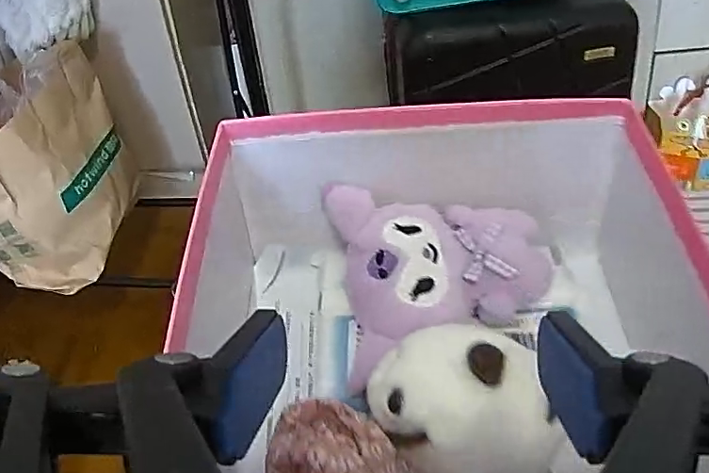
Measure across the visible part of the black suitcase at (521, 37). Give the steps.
Actual size ≈ 35.9 cm
Endpoints: (384, 41), (637, 34)
Size in the image = sqrt((637 - 384)^2 + (41 - 34)^2) = 253 px
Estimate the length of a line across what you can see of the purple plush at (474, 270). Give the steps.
Actual size ≈ 10.1 cm
Endpoints: (345, 288), (549, 260)
Size in the image = sqrt((549 - 345)^2 + (288 - 260)^2) = 206 px
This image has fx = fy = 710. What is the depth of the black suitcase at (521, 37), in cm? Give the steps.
Depth = focal length * actual size / size in the image = 710 * 35.9 / 253 = 100.7 cm
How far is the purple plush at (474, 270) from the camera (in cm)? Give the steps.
Depth = focal length * actual size / size in the image = 710 * 10.1 / 206 = 34.8 cm
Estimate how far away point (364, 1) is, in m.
1.109
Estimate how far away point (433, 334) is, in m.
0.269
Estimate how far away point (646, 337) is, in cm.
31.6
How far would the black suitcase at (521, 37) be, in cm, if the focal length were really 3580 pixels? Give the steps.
Depth = focal length * actual size / size in the image = 3580 * 35.9 / 253 = 508.0 cm
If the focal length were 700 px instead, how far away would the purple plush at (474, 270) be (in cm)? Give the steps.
Depth = focal length * actual size / size in the image = 700 * 10.1 / 206 = 34.3 cm
